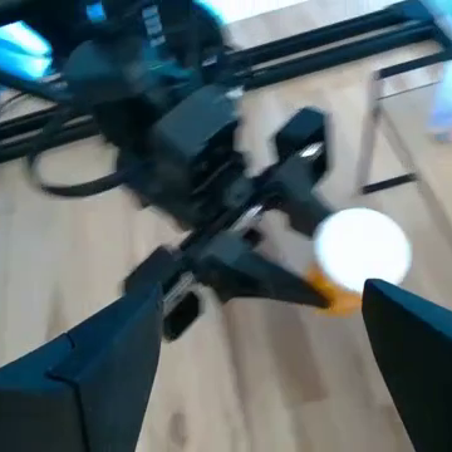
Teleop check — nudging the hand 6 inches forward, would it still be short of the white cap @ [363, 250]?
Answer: nope
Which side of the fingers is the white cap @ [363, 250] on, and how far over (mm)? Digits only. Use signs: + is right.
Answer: +60
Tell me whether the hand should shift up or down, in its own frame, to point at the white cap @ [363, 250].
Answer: down
